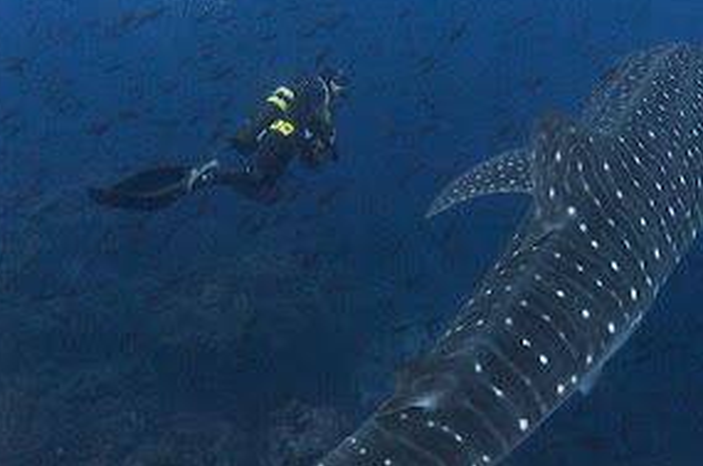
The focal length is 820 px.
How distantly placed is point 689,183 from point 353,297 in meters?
7.50

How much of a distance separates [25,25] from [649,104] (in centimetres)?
2662

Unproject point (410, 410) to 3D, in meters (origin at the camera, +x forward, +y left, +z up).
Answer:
(5.21, -0.39, -1.15)

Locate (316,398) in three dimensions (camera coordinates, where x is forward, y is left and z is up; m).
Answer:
(12.38, 0.50, -2.51)

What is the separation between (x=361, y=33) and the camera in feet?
68.8

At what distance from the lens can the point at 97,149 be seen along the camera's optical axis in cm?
1991

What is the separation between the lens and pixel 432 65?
1839cm

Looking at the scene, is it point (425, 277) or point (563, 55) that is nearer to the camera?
point (425, 277)

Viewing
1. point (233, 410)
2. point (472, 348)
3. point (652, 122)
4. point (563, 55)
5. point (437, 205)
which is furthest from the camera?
point (563, 55)

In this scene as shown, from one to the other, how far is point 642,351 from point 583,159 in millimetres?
6073

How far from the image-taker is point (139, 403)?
1280 centimetres

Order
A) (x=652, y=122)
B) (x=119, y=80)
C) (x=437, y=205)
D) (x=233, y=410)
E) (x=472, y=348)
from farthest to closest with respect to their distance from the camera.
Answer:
(x=119, y=80)
(x=233, y=410)
(x=437, y=205)
(x=652, y=122)
(x=472, y=348)

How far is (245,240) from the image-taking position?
51.1 ft

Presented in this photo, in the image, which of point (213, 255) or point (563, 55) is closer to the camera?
point (213, 255)

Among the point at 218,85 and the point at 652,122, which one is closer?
the point at 652,122

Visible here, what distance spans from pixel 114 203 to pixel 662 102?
22.6 feet

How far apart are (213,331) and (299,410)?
9.04ft

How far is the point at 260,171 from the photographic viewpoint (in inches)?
416

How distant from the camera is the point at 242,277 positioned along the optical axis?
14.4 metres

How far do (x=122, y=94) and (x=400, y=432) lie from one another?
724 inches

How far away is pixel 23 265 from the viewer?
16.0 m

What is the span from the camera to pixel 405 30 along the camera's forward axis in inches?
818

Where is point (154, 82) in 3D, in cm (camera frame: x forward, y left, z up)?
(2149, 492, 378)
